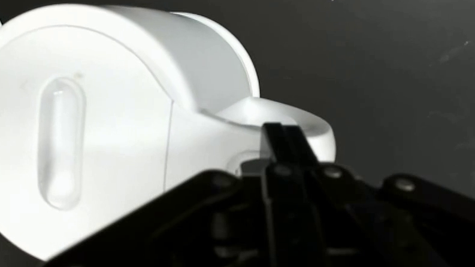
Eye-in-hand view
Viewed in portrait after a clockwise quarter-turn, does the long hollow at (60, 151) lie toward the bottom or top? -> Top
After flipping this image so top swaps with bottom, is the long hollow at (60, 151) on the right or left? -> Left
